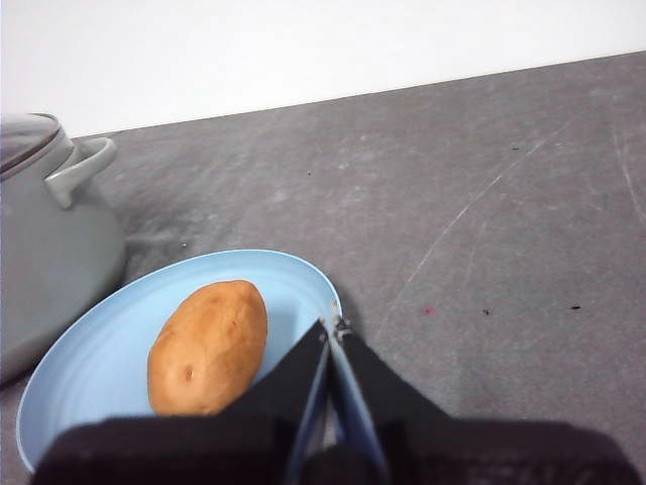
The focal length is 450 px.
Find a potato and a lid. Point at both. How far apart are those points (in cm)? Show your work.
Potato: pixel (205, 356), depth ≈ 24.0 cm
Lid: pixel (43, 128), depth ≈ 36.5 cm
Offset across the image ≈ 22.2 cm
Depth offset = 36.5 − 24.0 = 12.5 cm
Distance = √(offset across the image² + depth offset²) = √(22.2² + 12.5²) = 25.5 cm
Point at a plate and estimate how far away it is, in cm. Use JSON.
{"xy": [91, 379], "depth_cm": 30.5}
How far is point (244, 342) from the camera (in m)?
0.257
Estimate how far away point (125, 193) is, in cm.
58.9
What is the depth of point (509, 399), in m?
0.242
